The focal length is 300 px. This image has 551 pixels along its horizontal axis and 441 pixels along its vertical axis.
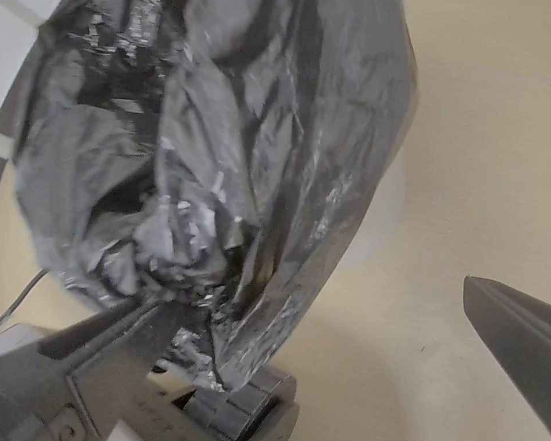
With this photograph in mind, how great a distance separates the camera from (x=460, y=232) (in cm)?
27.6

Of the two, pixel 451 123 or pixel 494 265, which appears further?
pixel 451 123

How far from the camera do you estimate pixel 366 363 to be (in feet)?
0.98

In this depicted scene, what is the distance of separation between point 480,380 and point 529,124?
0.27 metres

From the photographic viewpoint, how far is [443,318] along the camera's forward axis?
27.1cm

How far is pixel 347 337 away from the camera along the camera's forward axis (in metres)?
0.31

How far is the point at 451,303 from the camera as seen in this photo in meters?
0.27

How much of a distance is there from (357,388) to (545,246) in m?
0.24

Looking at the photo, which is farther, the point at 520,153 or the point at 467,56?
the point at 467,56

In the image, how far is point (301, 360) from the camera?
0.33 meters

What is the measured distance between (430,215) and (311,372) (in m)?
0.21

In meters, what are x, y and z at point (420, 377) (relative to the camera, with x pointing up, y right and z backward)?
(-0.164, 0.136, -0.272)

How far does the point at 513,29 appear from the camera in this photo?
0.820ft

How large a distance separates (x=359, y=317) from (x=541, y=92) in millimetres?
325

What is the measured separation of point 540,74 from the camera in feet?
0.78

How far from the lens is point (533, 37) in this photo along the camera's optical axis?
238mm

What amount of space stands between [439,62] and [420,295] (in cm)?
27.5

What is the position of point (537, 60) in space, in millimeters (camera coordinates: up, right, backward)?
(173, 313, -238)

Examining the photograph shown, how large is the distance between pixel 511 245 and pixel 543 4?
328 mm

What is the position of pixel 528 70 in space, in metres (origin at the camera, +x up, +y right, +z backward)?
(0.159, 0.297, -0.244)
